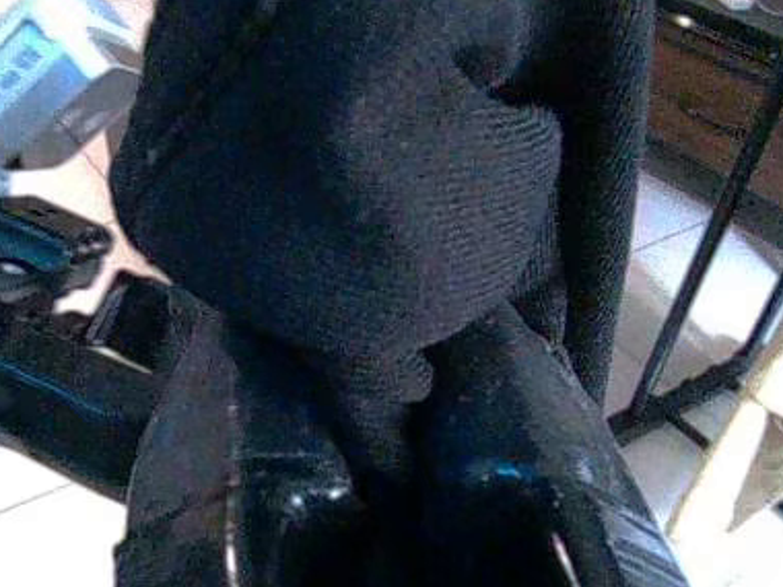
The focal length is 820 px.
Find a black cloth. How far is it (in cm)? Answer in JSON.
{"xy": [382, 147], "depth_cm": 5.6}
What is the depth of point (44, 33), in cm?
17.4
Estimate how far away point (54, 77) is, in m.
0.178
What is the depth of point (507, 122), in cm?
6.2
